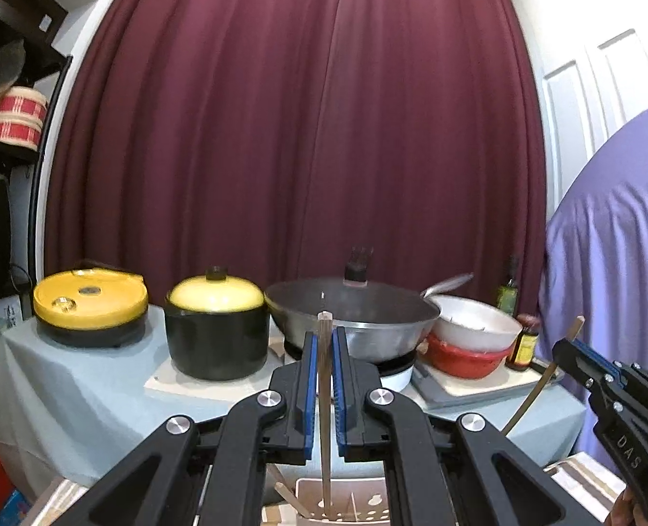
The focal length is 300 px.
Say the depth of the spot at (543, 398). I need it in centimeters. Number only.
47.0
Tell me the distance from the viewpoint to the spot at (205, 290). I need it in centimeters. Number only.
49.9
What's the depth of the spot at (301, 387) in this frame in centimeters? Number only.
8.5
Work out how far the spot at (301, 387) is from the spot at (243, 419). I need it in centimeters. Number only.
2.4
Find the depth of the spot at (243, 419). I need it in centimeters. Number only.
6.5
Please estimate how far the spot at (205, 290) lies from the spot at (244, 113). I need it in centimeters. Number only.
58.2
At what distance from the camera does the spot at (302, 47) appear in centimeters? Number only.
77.8
